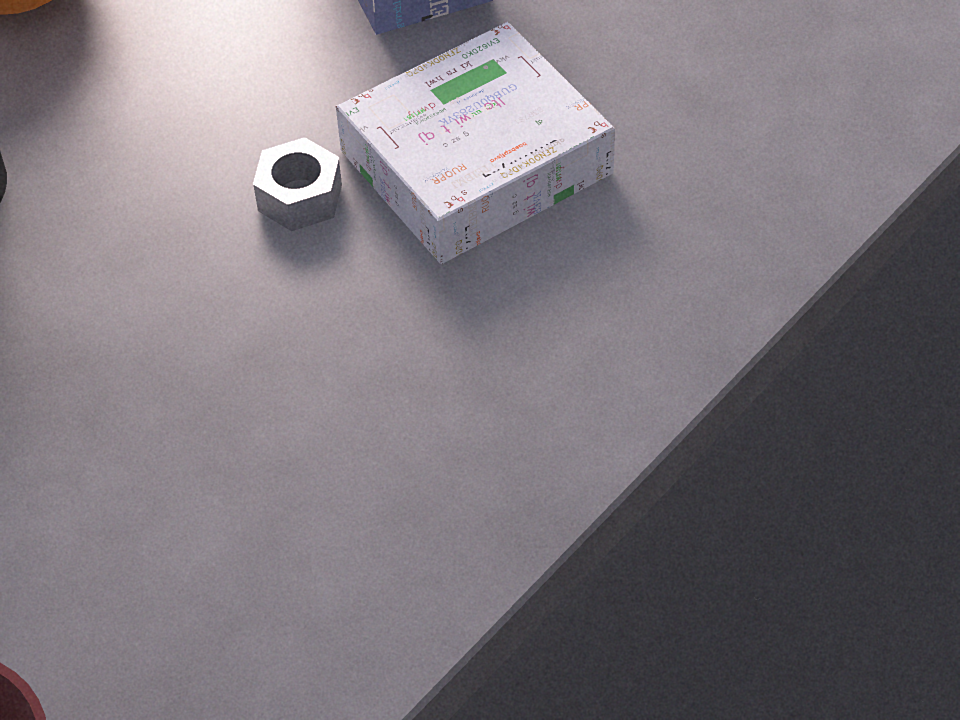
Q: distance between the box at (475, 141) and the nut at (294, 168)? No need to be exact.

3 inches

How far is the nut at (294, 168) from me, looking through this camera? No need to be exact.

34 inches

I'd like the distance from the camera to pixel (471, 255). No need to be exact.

33 inches

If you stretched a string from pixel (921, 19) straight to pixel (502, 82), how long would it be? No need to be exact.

8 inches

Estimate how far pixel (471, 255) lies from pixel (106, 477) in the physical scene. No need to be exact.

7 inches

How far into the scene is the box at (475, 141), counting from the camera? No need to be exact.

33 inches

